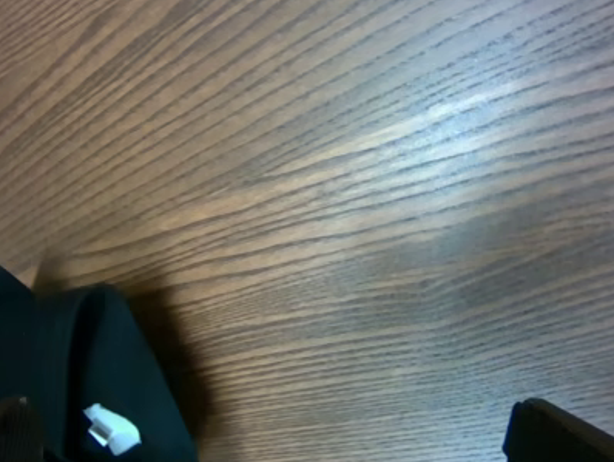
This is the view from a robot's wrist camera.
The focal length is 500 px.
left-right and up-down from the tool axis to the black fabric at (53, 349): 4.6 inches left and 3.5 inches down
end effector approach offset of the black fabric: 5.5 inches
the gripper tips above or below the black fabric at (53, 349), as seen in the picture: below
